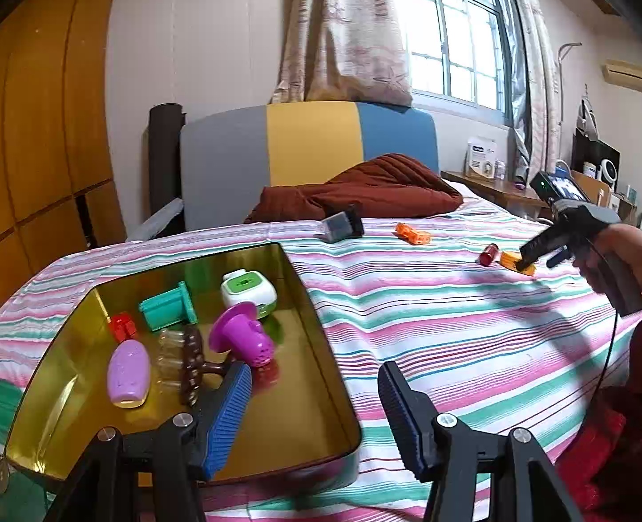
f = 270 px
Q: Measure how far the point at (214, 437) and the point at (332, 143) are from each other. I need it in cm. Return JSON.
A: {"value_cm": 111.5}
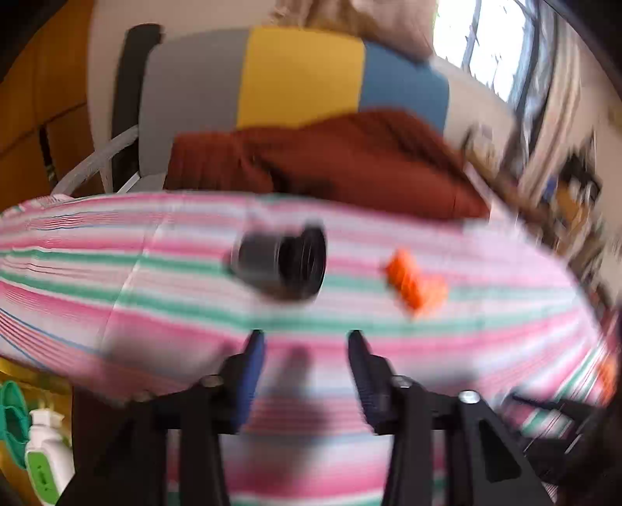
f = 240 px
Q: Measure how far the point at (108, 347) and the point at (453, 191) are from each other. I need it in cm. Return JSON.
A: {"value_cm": 44.1}
